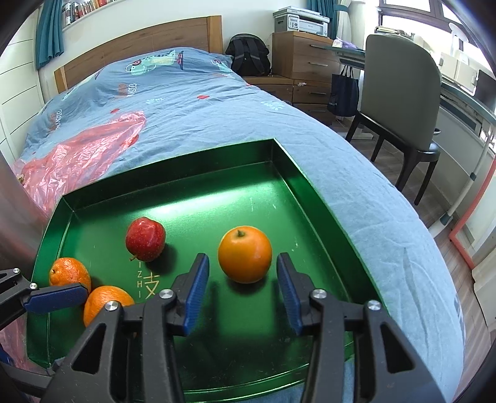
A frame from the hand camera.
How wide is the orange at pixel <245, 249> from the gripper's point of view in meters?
0.035 m

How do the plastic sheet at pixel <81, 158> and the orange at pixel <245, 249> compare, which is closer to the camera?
the orange

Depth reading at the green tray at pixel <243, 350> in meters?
0.100 m

